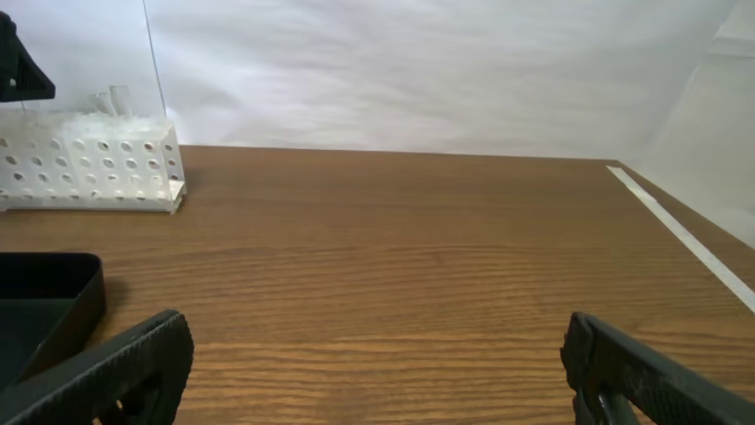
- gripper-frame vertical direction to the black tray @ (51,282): down
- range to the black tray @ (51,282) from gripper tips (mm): 332
